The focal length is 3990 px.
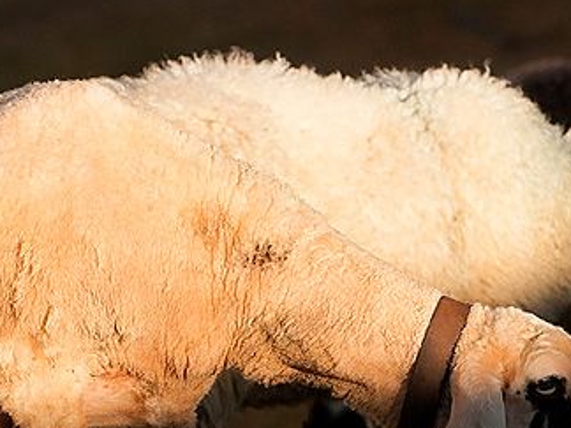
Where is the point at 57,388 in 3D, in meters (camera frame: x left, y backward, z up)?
(0.74, -12.93, -0.57)

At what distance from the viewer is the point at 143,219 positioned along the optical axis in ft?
43.2

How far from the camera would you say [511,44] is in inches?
2697

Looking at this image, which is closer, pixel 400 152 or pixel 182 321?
pixel 182 321

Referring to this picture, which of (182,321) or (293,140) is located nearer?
(182,321)

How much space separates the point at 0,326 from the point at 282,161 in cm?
376

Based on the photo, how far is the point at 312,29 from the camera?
3008 inches

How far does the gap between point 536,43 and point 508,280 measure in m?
50.8

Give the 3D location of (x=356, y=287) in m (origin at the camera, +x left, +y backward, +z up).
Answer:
(-0.24, -13.42, -0.25)

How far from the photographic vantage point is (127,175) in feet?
43.4

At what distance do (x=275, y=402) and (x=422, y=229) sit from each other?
1.11m

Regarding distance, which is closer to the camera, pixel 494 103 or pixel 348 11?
pixel 494 103

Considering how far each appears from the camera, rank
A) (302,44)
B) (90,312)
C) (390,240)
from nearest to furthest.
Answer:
(90,312), (390,240), (302,44)

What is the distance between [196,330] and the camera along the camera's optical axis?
1340 cm

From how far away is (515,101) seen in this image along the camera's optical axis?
18.2m

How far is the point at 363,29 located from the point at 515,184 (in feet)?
188

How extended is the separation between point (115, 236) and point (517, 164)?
4.80 metres

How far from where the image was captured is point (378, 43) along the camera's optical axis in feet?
237

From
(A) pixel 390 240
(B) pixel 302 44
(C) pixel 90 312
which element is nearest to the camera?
(C) pixel 90 312

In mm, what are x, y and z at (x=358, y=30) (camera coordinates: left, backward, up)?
(-1363, -74606, 3417)

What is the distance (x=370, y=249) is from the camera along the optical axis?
1657cm

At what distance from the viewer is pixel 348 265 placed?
44.3ft

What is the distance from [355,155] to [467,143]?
0.68 meters
